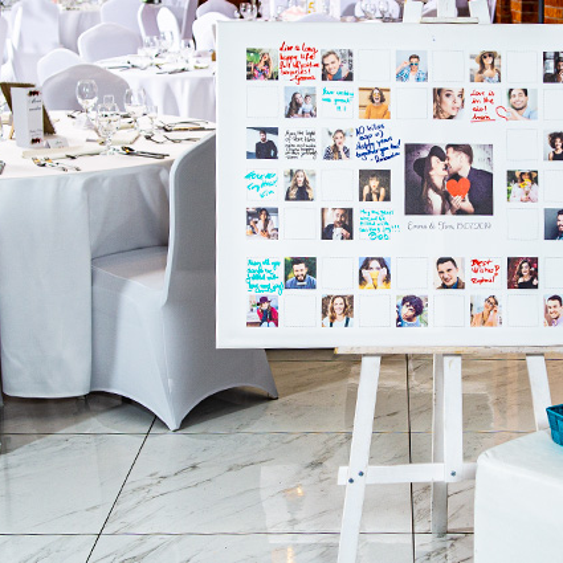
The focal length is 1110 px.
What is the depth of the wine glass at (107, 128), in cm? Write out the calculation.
Edges: (109, 95), (106, 154)
True size ≈ 19.7 cm
Size in the image = sqrt((109 - 106)^2 + (154 - 95)^2) = 59 px
Distance = focal length * true size / size in the image = 1110 * 19.7 / 59 = 370.6 cm
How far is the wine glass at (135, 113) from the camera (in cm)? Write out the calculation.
Edges: (131, 87), (142, 133)
True size ≈ 17.6 cm
Size in the image = sqrt((142 - 131)^2 + (133 - 87)^2) = 47 px
Distance = focal length * true size / size in the image = 1110 * 17.6 / 47 = 415.7 cm
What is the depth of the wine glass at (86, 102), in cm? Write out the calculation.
Edges: (84, 79), (88, 126)
True size ≈ 17.1 cm
Size in the image = sqrt((88 - 84)^2 + (126 - 79)^2) = 47 px
Distance = focal length * true size / size in the image = 1110 * 17.1 / 47 = 403.9 cm
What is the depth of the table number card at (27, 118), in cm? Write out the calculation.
Edges: (26, 87), (29, 148)
True size ≈ 20.6 cm
Size in the image = sqrt((29 - 26)^2 + (148 - 87)^2) = 61 px
Distance = focal length * true size / size in the image = 1110 * 20.6 / 61 = 374.9 cm
